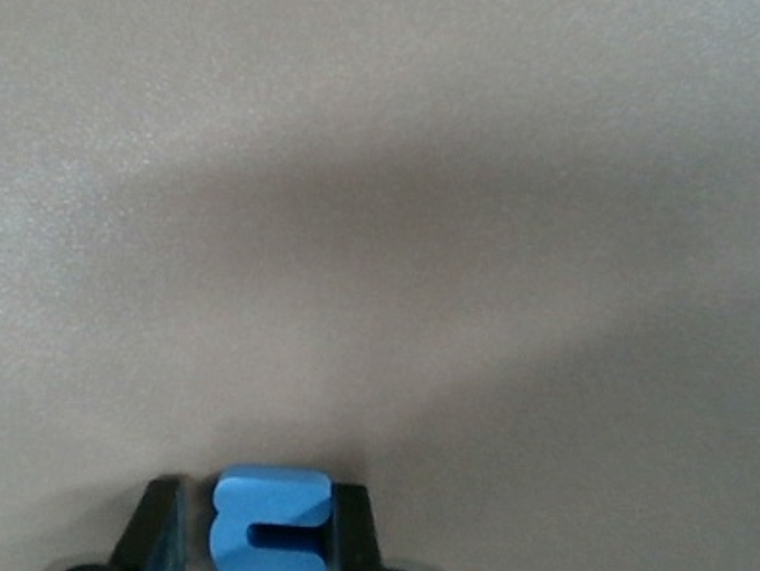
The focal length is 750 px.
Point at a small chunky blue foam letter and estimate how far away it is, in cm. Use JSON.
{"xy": [267, 550], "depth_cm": 14.9}
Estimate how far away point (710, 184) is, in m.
0.151
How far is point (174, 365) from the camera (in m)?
0.156
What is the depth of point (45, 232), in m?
0.154
